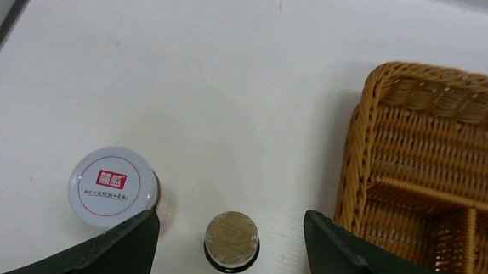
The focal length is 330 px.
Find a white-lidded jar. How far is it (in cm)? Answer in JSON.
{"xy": [115, 185], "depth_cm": 23.7}
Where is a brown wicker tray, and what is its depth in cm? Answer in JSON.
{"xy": [455, 164], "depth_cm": 34.0}
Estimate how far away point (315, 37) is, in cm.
38.9
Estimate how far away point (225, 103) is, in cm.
36.2
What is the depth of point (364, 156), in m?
0.284
